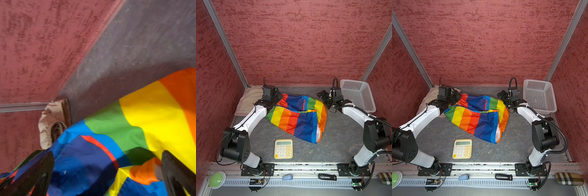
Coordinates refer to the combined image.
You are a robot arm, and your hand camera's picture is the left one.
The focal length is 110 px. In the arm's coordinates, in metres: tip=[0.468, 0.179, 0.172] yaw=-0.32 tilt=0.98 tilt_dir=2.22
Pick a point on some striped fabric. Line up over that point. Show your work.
Striped fabric: pixel (154, 118)
Spot straight below the gripper: (158, 133)
Error right in the picture ≈ -0.001 m
Error up in the picture ≈ 0.020 m
Picture right, in the arm's axes = (cos(yaw), sin(yaw)) = (cos(-0.32), sin(-0.32)) = (0.949, -0.315)
Picture up, in the arm's axes = (-sin(yaw), cos(yaw)) = (0.315, 0.949)
Move = error right × picture right + error up × picture up = -0.001 × (0.949, -0.315) + 0.020 × (0.315, 0.949) = (0.005, 0.019) m
Target = tip + move = (0.468, 0.179) + (0.005, 0.019) = (0.473, 0.198) m
Distance to move = √(0.005² + 0.019²) = 0.01965 m
Lined up before the move (within 0.02 m)? 0.01965 < 0.02, so yes
